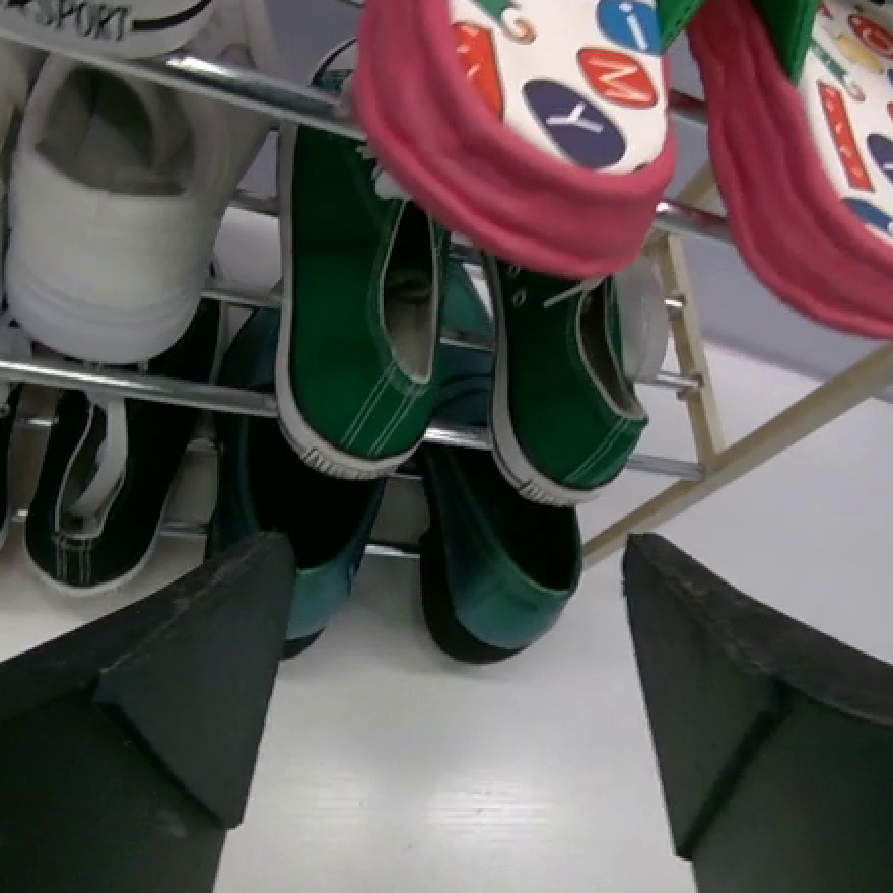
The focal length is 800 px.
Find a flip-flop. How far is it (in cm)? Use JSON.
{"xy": [510, 80], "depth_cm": 18.0}
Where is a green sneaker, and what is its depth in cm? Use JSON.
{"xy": [362, 248], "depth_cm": 33.1}
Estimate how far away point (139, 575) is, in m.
0.47
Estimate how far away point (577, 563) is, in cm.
45.3
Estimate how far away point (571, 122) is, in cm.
18.2
